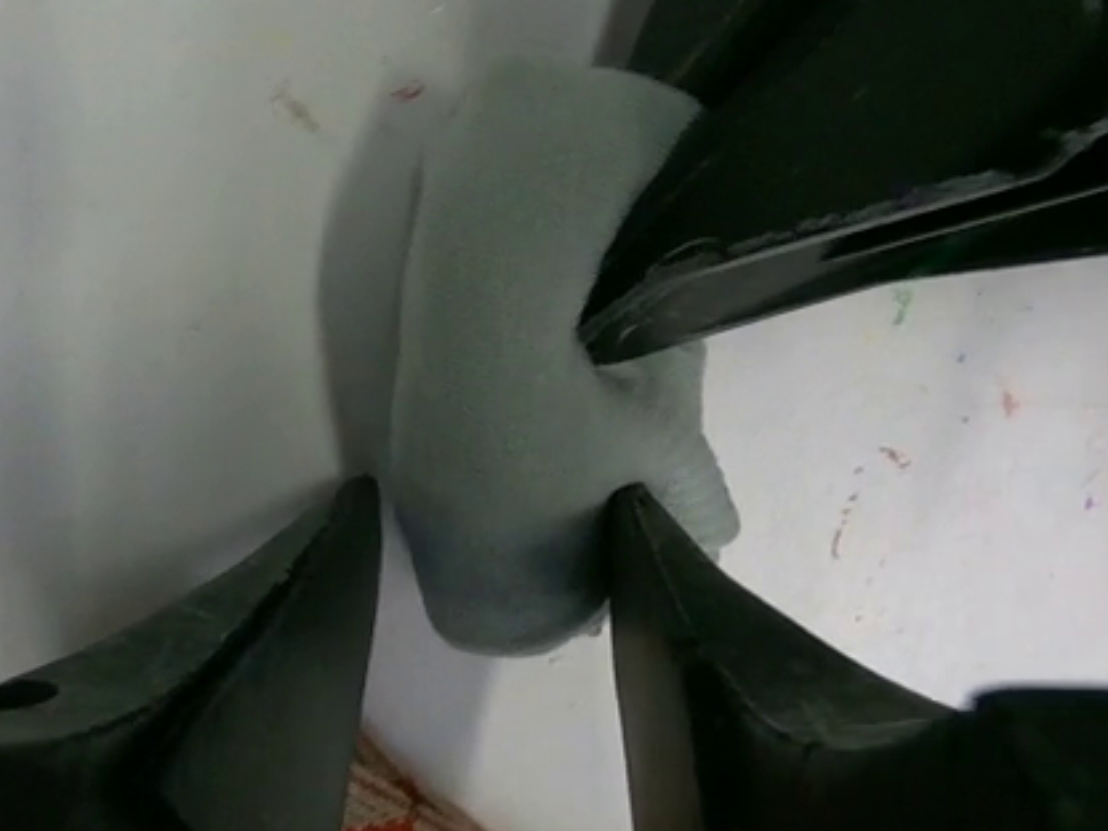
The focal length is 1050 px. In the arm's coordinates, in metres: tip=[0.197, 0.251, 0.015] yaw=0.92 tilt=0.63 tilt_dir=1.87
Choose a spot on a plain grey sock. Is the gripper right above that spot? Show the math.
Plain grey sock: pixel (515, 440)
Where the gripper would land: (490, 505)
Offset right in the image ≈ -0.001 m
Offset up in the image ≈ 0.017 m
Image right, in the arm's axes = (cos(yaw), sin(yaw)) = (cos(0.92), sin(0.92)) = (0.606, 0.796)
Image up, in the arm's axes = (-sin(yaw), cos(yaw)) = (-0.796, 0.606)
Move = offset right · image right + offset up · image up = -0.001 · (0.606, 0.796) + 0.017 · (-0.796, 0.606) = (-0.014, 0.010) m
Goal = tip + move = (0.197, 0.251) + (-0.014, 0.010) = (0.183, 0.261) m
Distance to move = √((-0.014)² + 0.010²) = 0.017 m
Lined up (within 0.02 m)? 0.017 < 0.02, so yes
